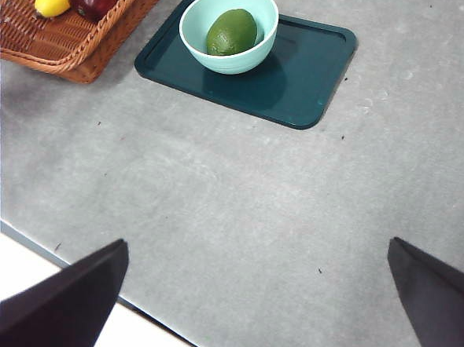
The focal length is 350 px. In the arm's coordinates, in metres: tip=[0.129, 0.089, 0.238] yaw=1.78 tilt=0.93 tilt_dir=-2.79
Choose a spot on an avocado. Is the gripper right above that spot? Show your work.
Avocado: at (232, 32)
Where the gripper would land: (303, 328)
Offset right in the image ≈ -0.058 m
Offset up in the image ≈ 0.304 m
Image right, in the arm's axes = (cos(yaw), sin(yaw)) = (cos(1.78), sin(1.78)) = (-0.208, 0.978)
Image up, in the arm's axes = (-sin(yaw), cos(yaw)) = (-0.978, -0.208)
Move = offset right × image right + offset up × image up = -0.058 × (-0.208, 0.978) + 0.304 × (-0.978, -0.208) = (-0.285, -0.120) m
New position = tip + move = (0.129, 0.089) + (-0.285, -0.120) = (-0.156, -0.031) m
Distance to move = √((-0.285)² + (-0.120)²) = 0.309 m
Lined up (within 0.02 m)? 0.309 ≥ 0.02, so no
